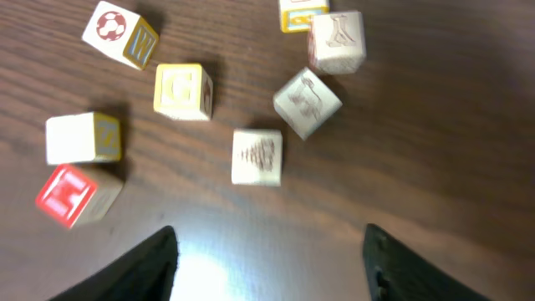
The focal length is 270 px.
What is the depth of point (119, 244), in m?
0.195
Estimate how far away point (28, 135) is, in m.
0.206
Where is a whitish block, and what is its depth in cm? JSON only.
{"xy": [257, 146], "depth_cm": 16.4}
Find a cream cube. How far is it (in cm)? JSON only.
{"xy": [82, 134], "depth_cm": 17.1}
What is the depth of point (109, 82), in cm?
20.6
